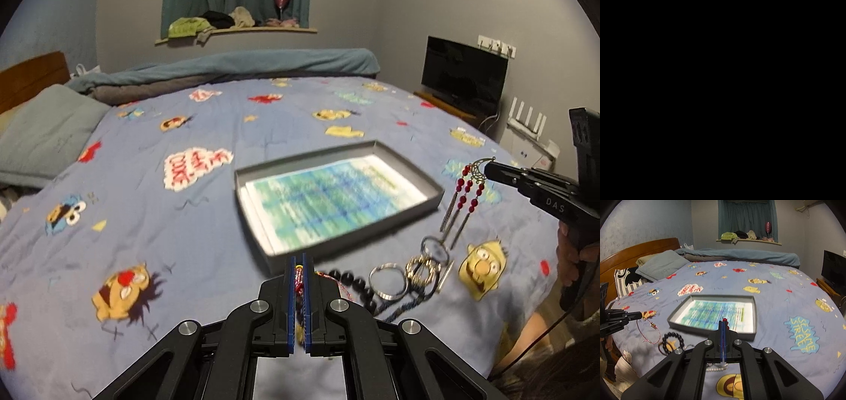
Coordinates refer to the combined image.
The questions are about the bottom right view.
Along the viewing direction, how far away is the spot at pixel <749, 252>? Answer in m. 1.07 meters
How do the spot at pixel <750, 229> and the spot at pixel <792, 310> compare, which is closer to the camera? the spot at pixel <792, 310>
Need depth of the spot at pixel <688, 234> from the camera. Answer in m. 1.85 meters
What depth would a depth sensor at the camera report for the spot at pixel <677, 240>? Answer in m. 1.51 meters
